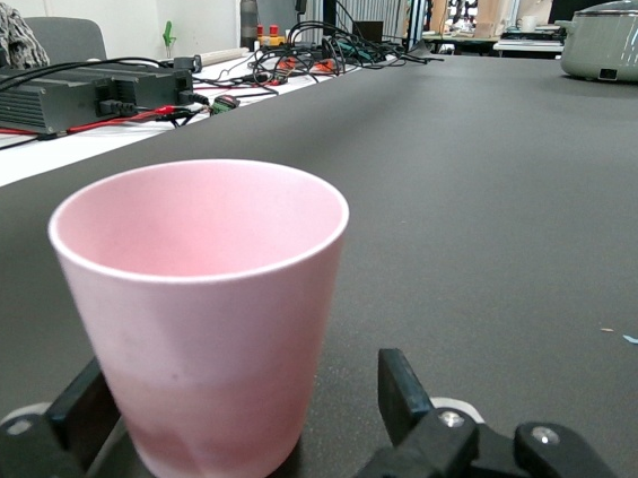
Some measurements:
Input: vertical gripper-frame offset to the cup located at column 200, row 264? Reply in plain English.
Output: For the arm to point straight at the cup located at column 200, row 264, its up/down shift in the gripper's own frame is 45 millimeters up.
Input: Let me know the depth of the cup located at column 200, row 264. Reply in plain English.
Output: Seen from the camera, the cup located at column 200, row 264 lies at a depth of 155 millimeters.
Input: L/R offset to the cup located at column 200, row 264 from the tips? Reply in plain English.
Output: The lateral shift required before the jaws line up with the cup located at column 200, row 264 is 18 millimeters left.
